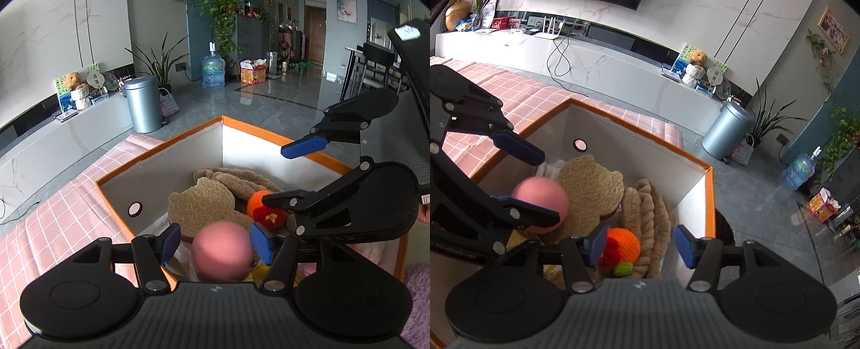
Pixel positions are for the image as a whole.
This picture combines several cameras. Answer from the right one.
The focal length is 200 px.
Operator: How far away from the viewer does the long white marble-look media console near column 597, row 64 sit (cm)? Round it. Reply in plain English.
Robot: From the viewpoint of this photo, the long white marble-look media console near column 597, row 64 is 125 cm away.
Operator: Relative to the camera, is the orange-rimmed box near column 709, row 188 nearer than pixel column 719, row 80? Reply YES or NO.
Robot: YES.
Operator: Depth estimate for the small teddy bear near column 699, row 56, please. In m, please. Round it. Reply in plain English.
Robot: The camera sees the small teddy bear near column 699, row 56 at a depth of 1.23 m.
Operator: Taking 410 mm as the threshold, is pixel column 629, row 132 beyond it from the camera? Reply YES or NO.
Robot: NO.
